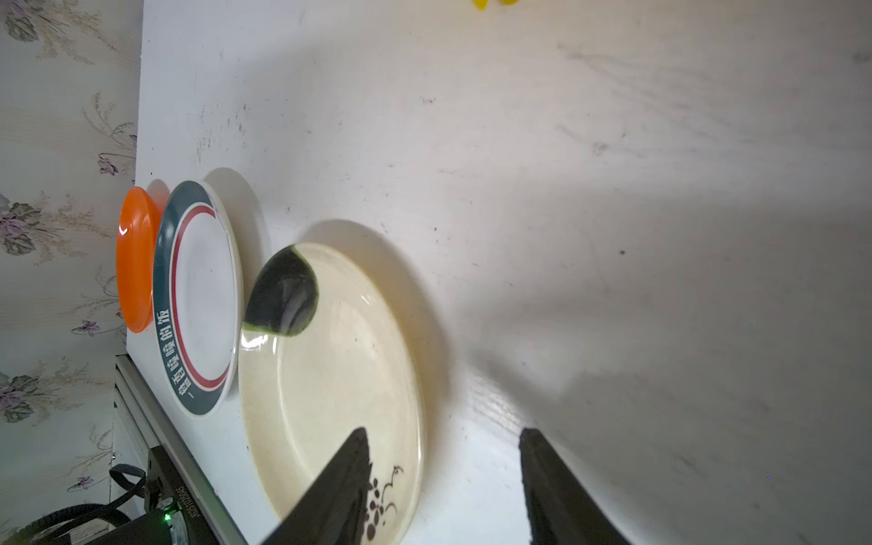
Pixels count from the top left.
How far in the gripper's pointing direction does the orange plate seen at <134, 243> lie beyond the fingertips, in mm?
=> about 272 mm
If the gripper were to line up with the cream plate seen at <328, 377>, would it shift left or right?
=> left
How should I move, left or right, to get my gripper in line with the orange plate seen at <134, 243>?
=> left
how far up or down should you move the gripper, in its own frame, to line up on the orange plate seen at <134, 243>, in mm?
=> down: 46 mm
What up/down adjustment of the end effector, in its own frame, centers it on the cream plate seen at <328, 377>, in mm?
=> down: 40 mm
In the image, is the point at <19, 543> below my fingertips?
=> yes
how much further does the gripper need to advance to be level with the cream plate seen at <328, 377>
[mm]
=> about 67 mm
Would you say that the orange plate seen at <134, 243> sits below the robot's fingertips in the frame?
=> no
